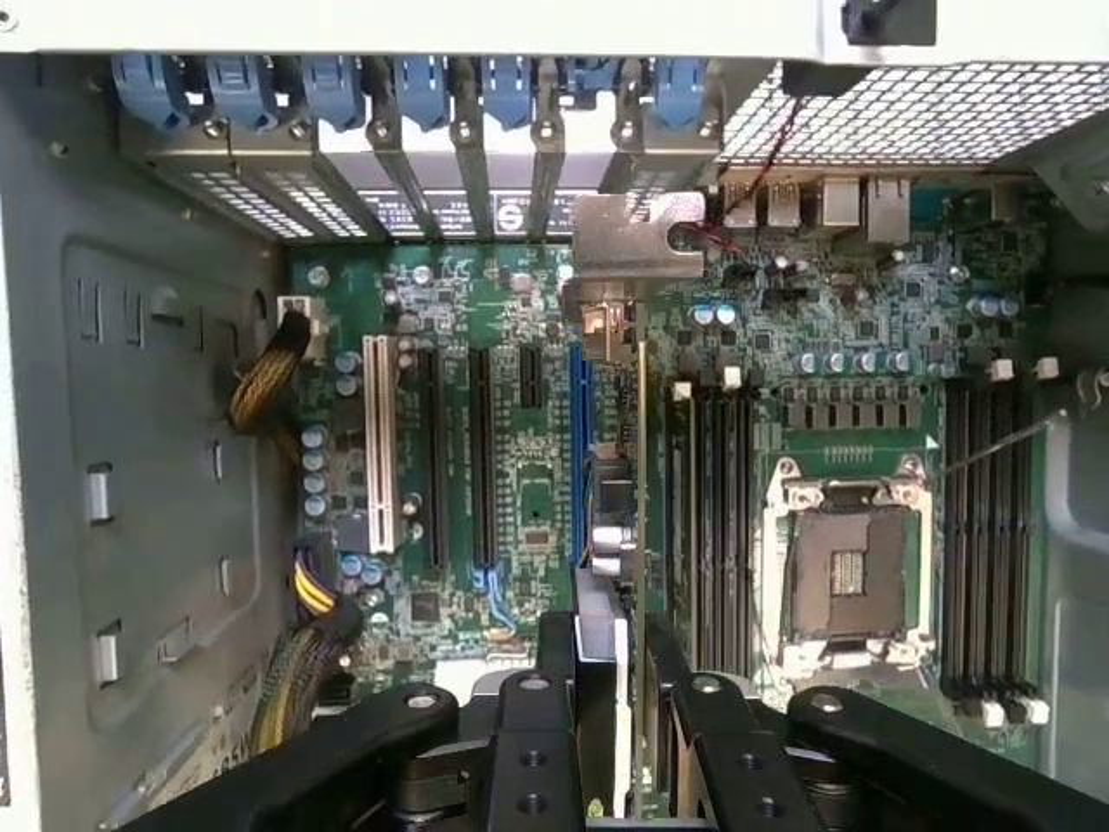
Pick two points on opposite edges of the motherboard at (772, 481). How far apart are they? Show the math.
Actual size ≈ 31.3 cm
Edges: (301, 469), (1037, 488)
Size in pixels = √((1037 - 301)² + (488 - 469)²) = 736 px
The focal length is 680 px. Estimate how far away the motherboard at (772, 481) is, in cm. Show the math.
Depth = focal length · actual size / size in pixels = 680 · 31.3 / 736 = 28.9 cm
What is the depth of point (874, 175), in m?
0.255
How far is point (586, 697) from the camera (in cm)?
12.6
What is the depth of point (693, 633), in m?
0.289
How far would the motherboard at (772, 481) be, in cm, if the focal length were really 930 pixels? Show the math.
Depth = focal length · actual size / size in pixels = 930 · 31.3 / 736 = 39.6 cm
